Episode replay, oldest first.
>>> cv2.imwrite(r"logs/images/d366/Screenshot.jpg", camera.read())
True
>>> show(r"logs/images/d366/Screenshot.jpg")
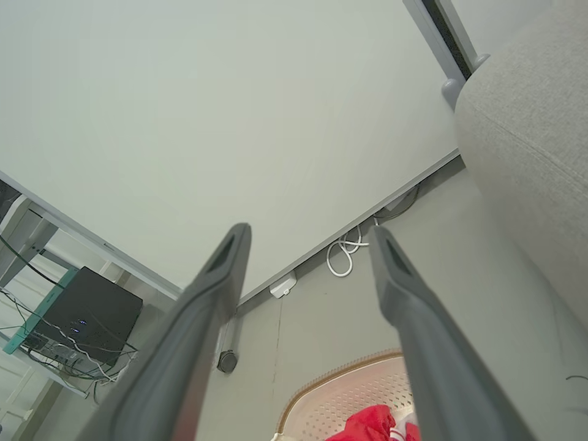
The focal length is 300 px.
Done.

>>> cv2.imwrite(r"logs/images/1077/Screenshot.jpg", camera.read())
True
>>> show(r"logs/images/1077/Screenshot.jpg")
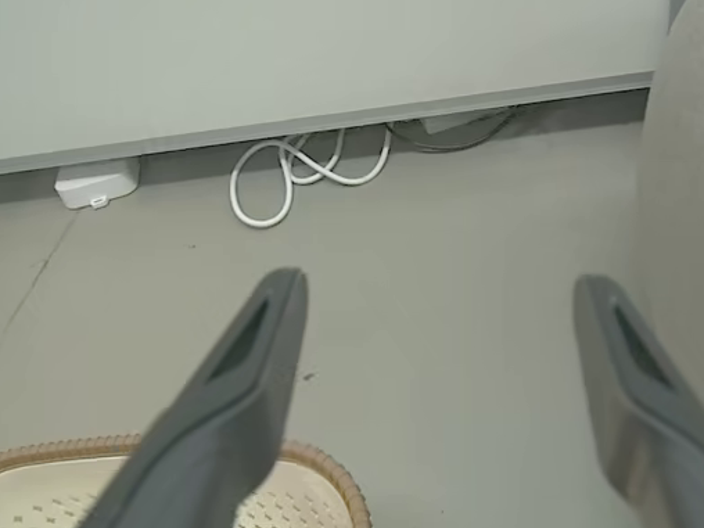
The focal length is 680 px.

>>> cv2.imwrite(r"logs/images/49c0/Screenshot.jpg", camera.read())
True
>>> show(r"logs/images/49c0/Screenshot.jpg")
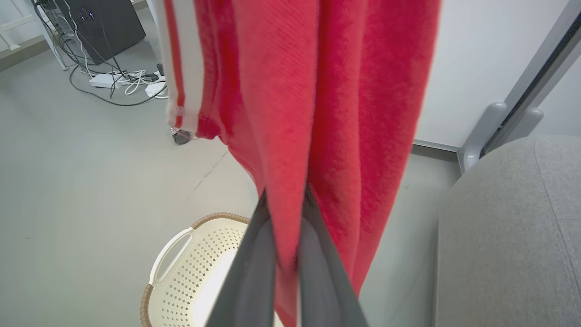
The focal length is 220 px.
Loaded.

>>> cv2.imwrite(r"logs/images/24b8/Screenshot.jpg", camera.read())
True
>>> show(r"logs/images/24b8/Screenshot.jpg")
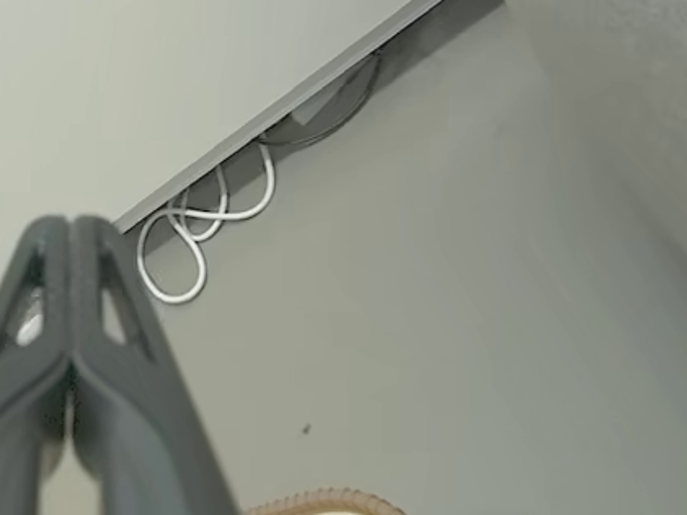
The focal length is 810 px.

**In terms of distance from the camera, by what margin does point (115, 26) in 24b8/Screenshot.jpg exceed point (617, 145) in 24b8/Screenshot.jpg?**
Around 29.5 cm, I think.

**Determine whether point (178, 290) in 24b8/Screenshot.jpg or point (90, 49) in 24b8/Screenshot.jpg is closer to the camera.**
Point (90, 49) in 24b8/Screenshot.jpg sits closer.

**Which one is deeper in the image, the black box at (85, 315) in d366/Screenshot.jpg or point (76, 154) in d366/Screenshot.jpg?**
The black box at (85, 315) in d366/Screenshot.jpg is more distant.

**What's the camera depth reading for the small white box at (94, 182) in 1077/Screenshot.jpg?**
Its depth is about 88.8 cm.

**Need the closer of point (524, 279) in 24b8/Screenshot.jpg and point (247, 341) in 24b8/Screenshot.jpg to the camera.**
Point (524, 279) in 24b8/Screenshot.jpg is the nearer one.

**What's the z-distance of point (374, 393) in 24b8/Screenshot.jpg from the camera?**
Point (374, 393) in 24b8/Screenshot.jpg sits about 68.6 cm away.

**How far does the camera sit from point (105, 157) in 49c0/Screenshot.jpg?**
Roughly 82.7 cm.

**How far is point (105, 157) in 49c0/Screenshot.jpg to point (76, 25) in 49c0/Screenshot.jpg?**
About 102.2 cm.

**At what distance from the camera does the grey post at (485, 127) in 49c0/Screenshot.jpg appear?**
Close to 56.8 cm.

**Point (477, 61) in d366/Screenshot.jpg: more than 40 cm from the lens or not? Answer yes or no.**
Yes

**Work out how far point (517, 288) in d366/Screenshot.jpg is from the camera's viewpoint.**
Looks like 49.7 cm.

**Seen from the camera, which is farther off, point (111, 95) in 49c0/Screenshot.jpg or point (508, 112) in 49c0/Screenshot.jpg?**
Point (111, 95) in 49c0/Screenshot.jpg is further away.

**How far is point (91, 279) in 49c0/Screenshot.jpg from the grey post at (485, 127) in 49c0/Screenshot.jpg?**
My estimate is 108.9 cm.

